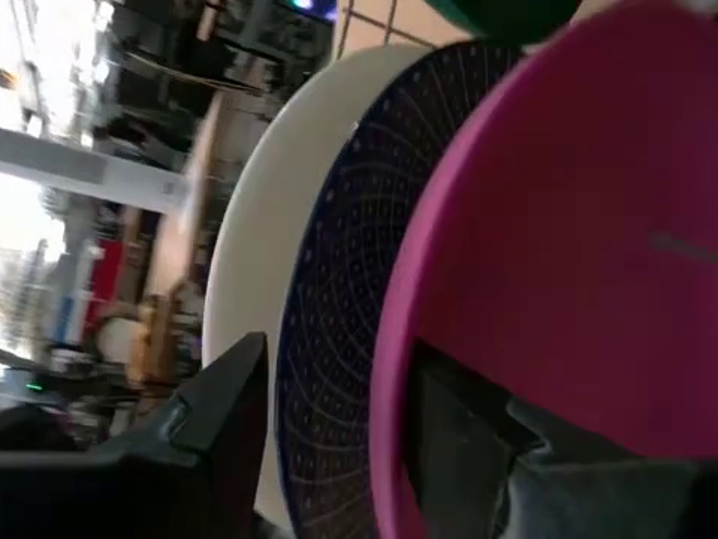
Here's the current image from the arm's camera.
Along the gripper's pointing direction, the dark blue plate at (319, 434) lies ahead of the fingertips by 11 mm.
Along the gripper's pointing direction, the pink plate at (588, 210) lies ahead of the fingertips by 37 mm.
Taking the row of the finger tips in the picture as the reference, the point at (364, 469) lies below it.
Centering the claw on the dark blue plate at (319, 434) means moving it 2 mm left and 32 mm down.
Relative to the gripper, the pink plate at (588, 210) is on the right.
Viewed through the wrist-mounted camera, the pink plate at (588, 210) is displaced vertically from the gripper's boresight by 23 mm up.
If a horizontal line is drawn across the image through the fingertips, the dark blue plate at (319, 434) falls below it.
